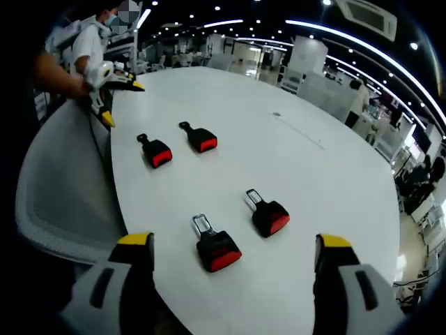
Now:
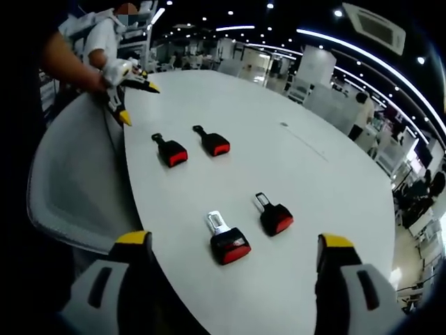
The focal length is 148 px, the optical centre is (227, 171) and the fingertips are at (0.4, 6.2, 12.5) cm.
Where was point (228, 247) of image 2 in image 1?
[216, 253]
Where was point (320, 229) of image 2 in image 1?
[319, 227]
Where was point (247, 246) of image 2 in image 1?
[237, 252]
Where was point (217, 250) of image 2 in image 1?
[204, 256]
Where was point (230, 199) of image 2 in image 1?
[218, 199]
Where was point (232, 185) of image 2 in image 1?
[221, 183]
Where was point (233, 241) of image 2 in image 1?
[221, 247]
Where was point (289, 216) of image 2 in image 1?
[285, 214]
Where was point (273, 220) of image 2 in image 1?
[267, 219]
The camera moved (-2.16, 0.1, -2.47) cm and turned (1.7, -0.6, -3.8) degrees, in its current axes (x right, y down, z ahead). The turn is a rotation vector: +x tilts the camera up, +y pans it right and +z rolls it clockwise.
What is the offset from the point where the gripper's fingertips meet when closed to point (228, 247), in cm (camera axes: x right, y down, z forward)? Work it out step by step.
Same point in image 1: (216, 253)
Lens distortion: too large to triangulate
Estimated depth ≈ 18.7 cm
Right of the camera ≈ 0.1 cm
Down from the camera ≈ 10.6 cm
From the fingertips = (right, down, depth) - fingertips = (0.1, 10.6, 18.7) - (0.4, 6.2, 12.5) = (-0.3, 4.4, 6.2) cm
Between the fingers? no
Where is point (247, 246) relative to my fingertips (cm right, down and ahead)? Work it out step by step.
Same point in image 1: (237, 252)
Lens distortion: too large to triangulate
Estimated depth ≈ 19.5 cm
Right of the camera ≈ 2.9 cm
Down from the camera ≈ 11.0 cm
From the fingertips = (right, down, depth) - fingertips = (2.9, 11.0, 19.5) - (0.4, 6.2, 12.5) = (2.5, 4.8, 7.0) cm
Between the fingers? no
